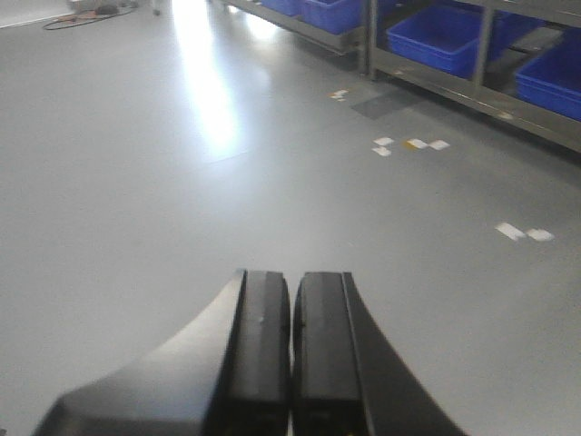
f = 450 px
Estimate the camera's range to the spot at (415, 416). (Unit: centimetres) I'd say 7.4 centimetres.
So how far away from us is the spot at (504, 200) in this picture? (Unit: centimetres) Maybe 155.2 centimetres.
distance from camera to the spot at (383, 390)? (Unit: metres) 0.080 metres.
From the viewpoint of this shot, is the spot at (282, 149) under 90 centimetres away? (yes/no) no
